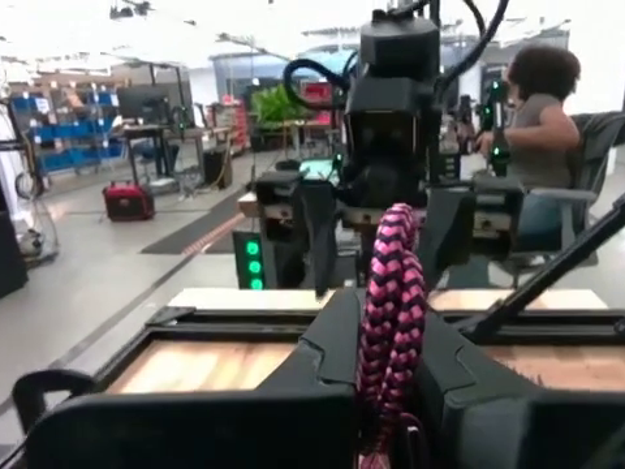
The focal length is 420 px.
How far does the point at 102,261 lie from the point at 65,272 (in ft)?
0.899

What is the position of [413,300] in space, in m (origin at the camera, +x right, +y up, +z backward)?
(0.018, -0.012, -0.073)

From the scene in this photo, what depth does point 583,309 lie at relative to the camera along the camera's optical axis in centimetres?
60.5

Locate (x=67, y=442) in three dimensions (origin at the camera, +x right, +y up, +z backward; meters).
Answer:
(-0.021, -0.018, -0.037)

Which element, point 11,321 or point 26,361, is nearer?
point 26,361

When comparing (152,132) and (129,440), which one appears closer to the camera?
(129,440)

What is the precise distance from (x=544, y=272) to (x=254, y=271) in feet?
6.839

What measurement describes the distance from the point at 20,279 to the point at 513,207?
144.49 inches

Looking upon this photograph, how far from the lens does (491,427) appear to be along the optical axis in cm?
4.2

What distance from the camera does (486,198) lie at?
276 mm

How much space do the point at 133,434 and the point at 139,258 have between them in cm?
378.5

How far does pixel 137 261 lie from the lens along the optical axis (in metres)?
3.492

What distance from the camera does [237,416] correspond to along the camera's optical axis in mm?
36

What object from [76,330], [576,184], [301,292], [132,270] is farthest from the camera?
[132,270]

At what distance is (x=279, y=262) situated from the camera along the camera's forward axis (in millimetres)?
2181

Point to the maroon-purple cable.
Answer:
(391, 293)

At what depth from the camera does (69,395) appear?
0.542 m

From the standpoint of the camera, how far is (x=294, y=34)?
476.5cm
